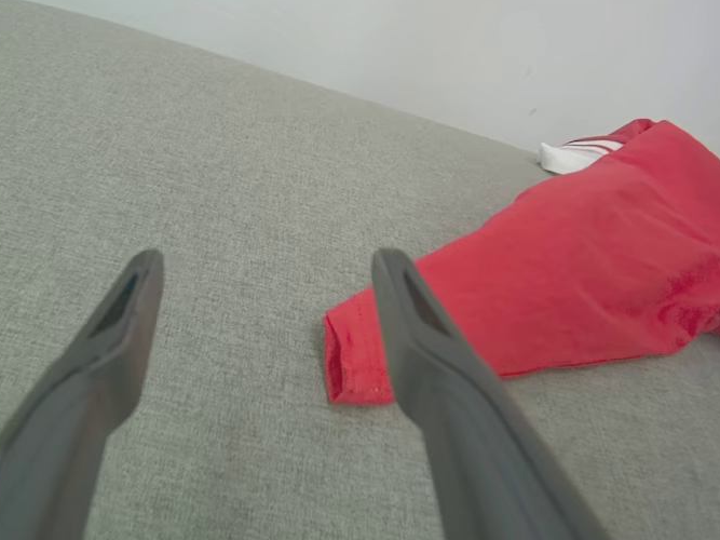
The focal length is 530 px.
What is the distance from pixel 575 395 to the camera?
0.237m

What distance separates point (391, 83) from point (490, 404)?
567mm

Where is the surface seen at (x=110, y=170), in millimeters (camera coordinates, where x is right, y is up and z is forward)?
(-114, 45, 223)

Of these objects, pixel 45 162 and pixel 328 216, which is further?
pixel 328 216

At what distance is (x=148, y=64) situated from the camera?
32.4cm

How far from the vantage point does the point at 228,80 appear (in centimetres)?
34.9

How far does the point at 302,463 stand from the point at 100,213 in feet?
0.411

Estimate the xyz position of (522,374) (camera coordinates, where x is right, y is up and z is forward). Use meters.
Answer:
(0.063, -0.041, 0.230)

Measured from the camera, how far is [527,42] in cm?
58.5

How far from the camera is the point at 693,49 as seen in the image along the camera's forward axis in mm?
608

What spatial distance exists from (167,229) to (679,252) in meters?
0.250

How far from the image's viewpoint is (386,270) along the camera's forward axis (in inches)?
3.95

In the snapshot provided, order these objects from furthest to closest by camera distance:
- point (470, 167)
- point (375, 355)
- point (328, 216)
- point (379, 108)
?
point (379, 108) > point (470, 167) > point (328, 216) > point (375, 355)

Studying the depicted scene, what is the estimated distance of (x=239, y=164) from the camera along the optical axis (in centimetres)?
26.2

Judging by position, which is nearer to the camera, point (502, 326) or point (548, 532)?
point (548, 532)

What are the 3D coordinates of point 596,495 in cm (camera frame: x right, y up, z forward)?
(8.1, -7.8, 20.8)

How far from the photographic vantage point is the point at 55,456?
6.1 cm

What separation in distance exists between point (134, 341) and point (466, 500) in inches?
2.05

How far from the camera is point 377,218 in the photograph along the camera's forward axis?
0.892ft

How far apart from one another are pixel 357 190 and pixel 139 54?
192mm

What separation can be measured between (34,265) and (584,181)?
0.881 feet

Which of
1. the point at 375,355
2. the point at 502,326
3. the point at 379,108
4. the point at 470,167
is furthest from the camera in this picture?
the point at 379,108

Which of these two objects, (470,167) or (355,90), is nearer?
(470,167)
